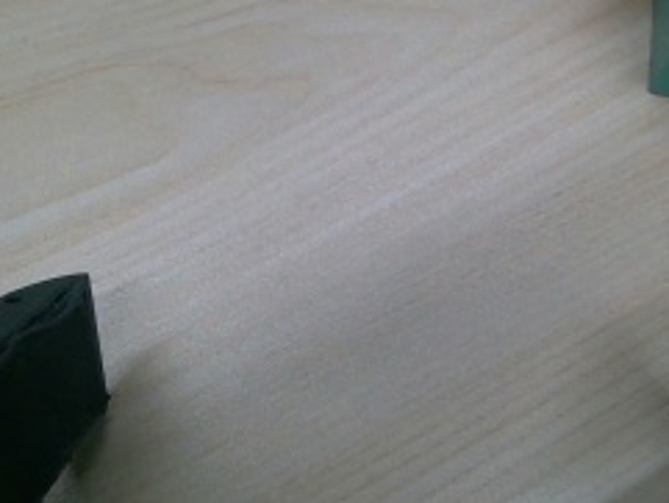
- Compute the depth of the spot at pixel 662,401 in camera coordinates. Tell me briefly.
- The scene depth at the spot at pixel 662,401 is 0.095m.
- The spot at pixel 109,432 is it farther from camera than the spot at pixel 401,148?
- No
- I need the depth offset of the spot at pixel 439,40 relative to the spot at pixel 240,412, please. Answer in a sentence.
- The depth offset of the spot at pixel 439,40 relative to the spot at pixel 240,412 is 0.037m.
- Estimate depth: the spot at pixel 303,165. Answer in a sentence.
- The image puts the spot at pixel 303,165 at a depth of 0.117m.
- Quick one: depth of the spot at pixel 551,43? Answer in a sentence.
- From the viewpoint of this photo, the spot at pixel 551,43 is 0.131m away.
